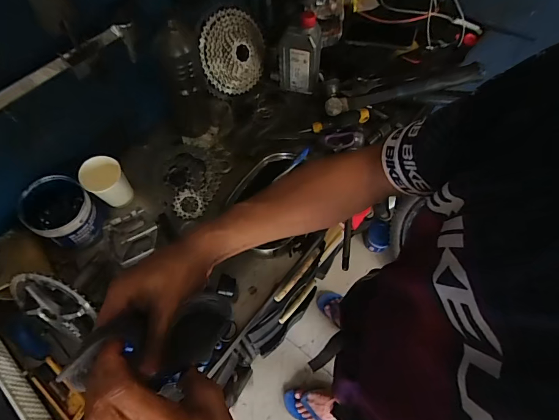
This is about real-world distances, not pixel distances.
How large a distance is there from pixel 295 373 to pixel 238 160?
927 mm

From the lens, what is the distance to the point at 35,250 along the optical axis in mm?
586

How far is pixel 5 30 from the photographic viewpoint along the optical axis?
0.455 m

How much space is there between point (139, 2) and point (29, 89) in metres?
0.221

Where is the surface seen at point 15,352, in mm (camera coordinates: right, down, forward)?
(-418, 226, 574)

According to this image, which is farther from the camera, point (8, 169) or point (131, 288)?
point (8, 169)

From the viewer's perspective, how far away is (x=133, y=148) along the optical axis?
73.7 cm

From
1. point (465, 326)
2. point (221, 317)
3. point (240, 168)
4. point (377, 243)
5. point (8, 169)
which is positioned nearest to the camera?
point (465, 326)

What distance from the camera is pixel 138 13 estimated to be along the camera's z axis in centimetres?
59.3

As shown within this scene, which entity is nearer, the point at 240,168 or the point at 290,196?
the point at 290,196

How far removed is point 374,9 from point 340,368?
79.0 cm

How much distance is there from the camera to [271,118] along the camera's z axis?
2.631ft

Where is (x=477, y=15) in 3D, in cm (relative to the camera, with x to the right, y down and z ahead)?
(48.6, -47.7, 88.7)

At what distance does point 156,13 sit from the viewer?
2.009 ft

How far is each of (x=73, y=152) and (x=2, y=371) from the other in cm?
37.8

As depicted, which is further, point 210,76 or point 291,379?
point 291,379

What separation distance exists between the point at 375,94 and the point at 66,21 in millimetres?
556

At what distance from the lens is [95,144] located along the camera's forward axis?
2.296 ft

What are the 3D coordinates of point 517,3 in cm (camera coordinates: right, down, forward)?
(56.6, -49.1, 86.3)

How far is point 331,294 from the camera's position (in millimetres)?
1445

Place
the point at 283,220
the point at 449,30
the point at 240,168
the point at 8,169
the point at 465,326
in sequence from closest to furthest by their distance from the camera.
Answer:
the point at 465,326 < the point at 283,220 < the point at 8,169 < the point at 240,168 < the point at 449,30

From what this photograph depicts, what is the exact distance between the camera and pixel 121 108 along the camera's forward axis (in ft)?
2.321

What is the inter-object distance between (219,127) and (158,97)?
134 mm
